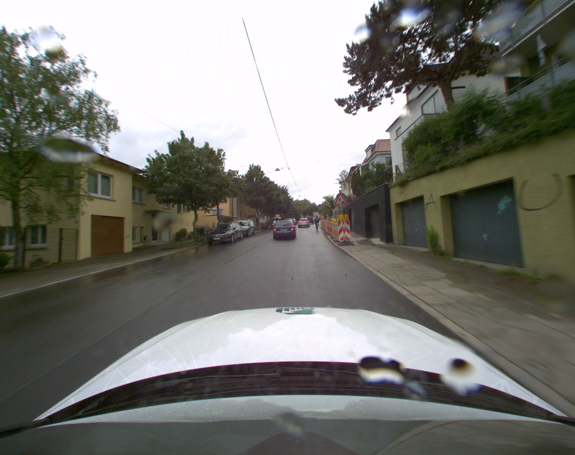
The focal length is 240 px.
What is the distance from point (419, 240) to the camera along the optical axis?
33.7 feet

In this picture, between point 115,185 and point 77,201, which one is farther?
point 115,185

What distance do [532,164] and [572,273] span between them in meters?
2.20

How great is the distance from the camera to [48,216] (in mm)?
11417

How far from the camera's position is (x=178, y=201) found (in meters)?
17.3

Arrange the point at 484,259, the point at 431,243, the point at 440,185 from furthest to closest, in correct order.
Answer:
the point at 431,243 → the point at 440,185 → the point at 484,259

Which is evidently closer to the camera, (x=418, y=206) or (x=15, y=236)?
(x=418, y=206)

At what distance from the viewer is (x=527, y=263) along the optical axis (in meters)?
5.13

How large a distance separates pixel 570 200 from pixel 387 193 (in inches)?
329

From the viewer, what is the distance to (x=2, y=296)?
19.1ft

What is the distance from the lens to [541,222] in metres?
4.74

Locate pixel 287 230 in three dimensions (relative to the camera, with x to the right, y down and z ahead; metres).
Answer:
(0.05, 0.17, 17.10)

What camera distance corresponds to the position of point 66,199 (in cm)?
1280

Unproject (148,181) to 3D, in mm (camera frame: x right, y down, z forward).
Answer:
(-10141, -3334, 17400)

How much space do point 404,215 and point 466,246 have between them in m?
4.36

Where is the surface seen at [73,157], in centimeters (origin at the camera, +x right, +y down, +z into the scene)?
(-1011, -331, 1126)

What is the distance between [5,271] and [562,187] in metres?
17.1

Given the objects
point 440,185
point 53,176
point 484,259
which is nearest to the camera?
point 484,259

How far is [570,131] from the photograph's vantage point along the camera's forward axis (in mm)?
4057

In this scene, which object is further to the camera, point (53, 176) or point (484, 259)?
point (53, 176)

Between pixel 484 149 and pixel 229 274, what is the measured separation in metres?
7.43

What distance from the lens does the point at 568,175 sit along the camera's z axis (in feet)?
14.0

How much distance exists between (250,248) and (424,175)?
855 centimetres
